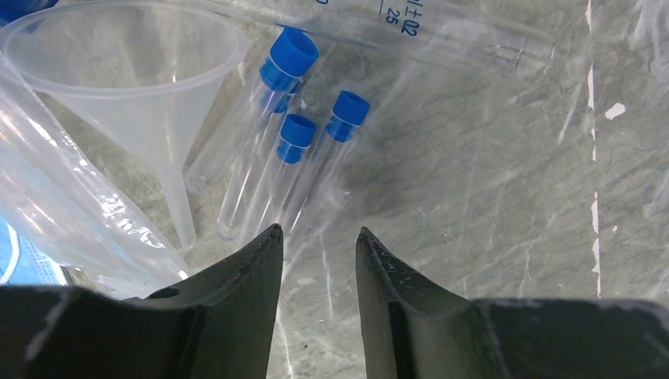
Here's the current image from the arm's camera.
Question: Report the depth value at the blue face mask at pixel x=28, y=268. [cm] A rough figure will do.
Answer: Maybe 18 centimetres.

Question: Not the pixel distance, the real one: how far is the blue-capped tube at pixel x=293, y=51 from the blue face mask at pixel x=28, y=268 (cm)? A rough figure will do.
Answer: I'd say 19 centimetres.

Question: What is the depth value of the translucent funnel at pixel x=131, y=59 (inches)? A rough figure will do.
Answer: The translucent funnel at pixel x=131, y=59 sits about 5 inches away.

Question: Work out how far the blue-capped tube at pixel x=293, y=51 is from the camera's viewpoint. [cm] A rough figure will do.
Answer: It's 10 centimetres away.

